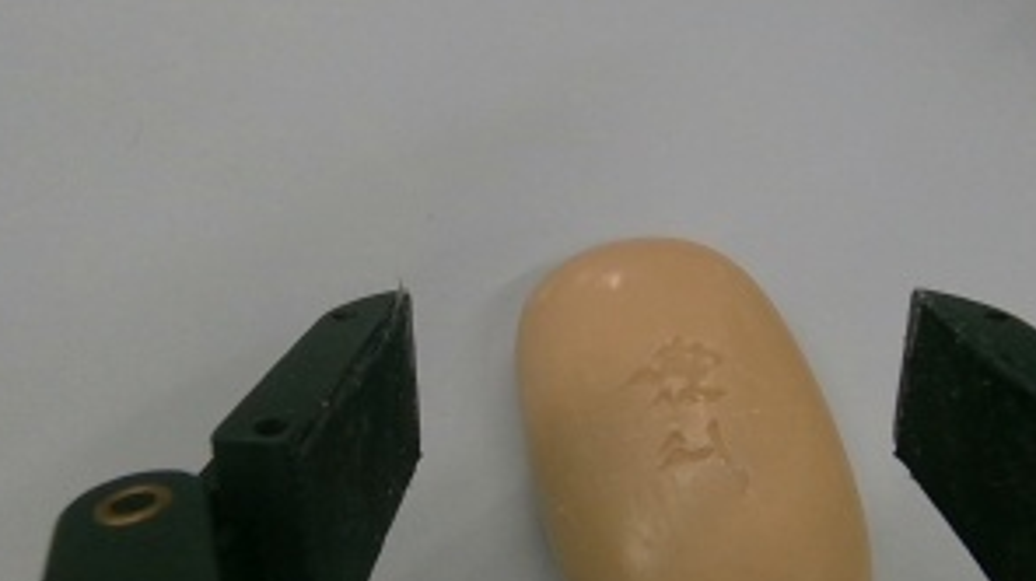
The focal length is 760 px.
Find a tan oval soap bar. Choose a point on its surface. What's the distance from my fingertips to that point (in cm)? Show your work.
Where the fingertips would meet: at (642, 348), depth ≈ 11.4 cm
Tan oval soap bar: at (684, 442), depth ≈ 13.2 cm
Ahead = object depth - fingertip depth = 13.2 - 11.4 = 1.8 cm
Right of the fingertips ≈ 0.9 cm
Down from the fingertips ≈ 1.8 cm
Distance = √(ahead² + right² + down²) = √(1.8² + 0.9² + 1.8²) = 2.7 cm
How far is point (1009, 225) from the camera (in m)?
0.195
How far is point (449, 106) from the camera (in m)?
0.206
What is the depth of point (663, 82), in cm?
21.6
